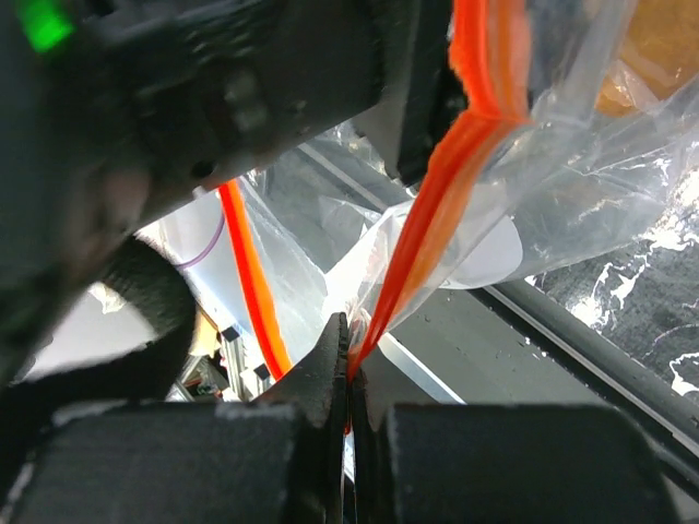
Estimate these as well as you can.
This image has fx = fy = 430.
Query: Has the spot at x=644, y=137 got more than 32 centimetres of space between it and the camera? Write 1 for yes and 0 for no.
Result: 0
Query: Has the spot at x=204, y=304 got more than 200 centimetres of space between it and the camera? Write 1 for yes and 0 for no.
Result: 0
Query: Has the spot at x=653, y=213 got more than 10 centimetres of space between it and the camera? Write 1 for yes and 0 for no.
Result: 1
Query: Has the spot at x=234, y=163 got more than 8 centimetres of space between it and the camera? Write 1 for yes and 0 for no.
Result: 1
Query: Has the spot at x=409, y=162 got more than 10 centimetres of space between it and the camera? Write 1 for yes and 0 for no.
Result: 1
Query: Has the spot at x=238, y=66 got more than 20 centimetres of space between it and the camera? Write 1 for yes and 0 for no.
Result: 0
